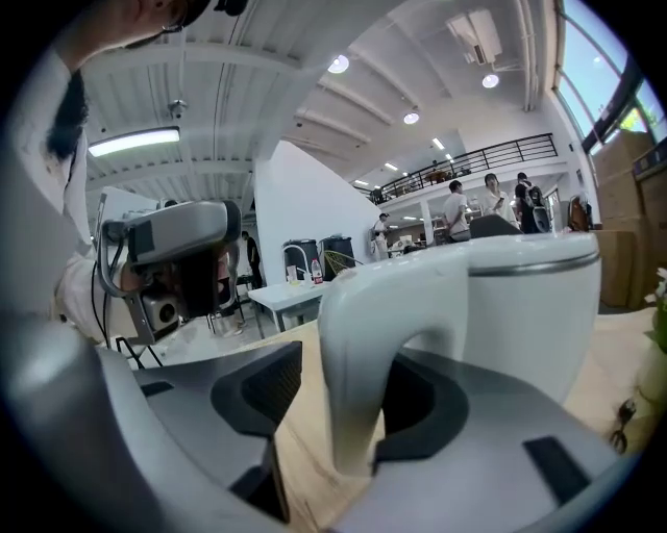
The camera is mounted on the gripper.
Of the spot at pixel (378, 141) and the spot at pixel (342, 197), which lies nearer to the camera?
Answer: the spot at pixel (342, 197)
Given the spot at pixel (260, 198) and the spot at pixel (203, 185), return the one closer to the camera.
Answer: the spot at pixel (260, 198)
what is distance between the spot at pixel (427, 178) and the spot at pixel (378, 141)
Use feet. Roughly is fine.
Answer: 9 feet
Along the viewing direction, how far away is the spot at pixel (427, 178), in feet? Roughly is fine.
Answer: 17 feet
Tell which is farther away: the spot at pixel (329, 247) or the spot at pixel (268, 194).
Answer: the spot at pixel (329, 247)
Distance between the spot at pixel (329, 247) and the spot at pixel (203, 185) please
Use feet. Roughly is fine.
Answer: 10 feet
